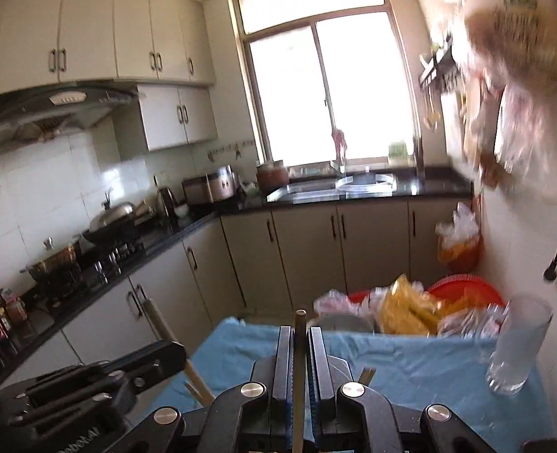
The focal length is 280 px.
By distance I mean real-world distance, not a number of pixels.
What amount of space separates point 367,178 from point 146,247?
4.217 ft

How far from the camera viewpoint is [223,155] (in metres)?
2.16

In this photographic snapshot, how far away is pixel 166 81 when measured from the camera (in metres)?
1.51

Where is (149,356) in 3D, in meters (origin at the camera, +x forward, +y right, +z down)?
(0.133, -0.075, 0.071)

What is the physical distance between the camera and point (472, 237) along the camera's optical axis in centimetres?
95.5

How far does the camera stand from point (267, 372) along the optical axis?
85 millimetres

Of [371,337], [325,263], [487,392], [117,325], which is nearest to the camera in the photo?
[487,392]

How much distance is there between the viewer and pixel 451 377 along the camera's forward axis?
13.77 inches

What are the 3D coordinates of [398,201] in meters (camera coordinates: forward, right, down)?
(1.264, 0.583, -0.133)

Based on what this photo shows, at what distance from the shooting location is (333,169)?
1.91 meters

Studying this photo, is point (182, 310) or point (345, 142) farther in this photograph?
point (345, 142)

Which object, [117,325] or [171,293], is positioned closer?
[117,325]

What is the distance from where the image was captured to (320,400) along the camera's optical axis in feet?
0.23

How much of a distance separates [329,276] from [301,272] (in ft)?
0.56

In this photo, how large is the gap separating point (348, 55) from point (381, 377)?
196.7cm

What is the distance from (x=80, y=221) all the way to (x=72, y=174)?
27.8 cm

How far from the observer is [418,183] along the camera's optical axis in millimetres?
1363
